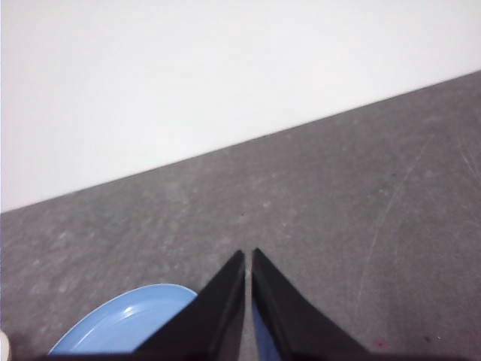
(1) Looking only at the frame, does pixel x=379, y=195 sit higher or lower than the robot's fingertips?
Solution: Pixel x=379, y=195 is higher in the frame.
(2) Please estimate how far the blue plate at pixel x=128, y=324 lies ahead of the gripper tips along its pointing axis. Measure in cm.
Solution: 20.3 centimetres from the fingertips.
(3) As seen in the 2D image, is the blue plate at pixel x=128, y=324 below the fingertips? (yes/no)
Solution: Yes.
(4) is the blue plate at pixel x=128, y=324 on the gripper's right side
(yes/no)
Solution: No
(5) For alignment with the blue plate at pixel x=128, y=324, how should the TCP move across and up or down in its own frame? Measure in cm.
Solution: Shift 13.7 centimetres left and 22.8 centimetres down.
